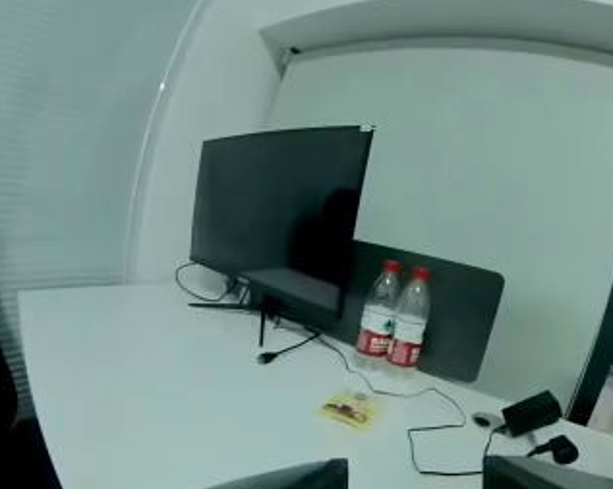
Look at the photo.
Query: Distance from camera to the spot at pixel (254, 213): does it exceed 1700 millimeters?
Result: no
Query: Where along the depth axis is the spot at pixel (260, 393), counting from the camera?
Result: 40.3 centimeters
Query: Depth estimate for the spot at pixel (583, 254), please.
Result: 49.1 centimeters
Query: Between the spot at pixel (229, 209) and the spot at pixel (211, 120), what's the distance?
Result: 48.2 centimeters
